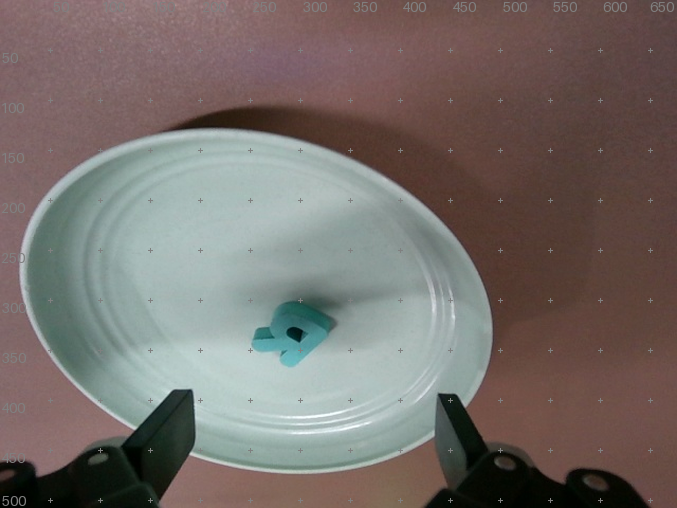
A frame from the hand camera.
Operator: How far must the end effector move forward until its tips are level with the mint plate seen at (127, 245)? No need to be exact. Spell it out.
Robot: two centimetres
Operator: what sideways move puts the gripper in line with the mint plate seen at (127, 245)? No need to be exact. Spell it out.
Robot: left eight centimetres
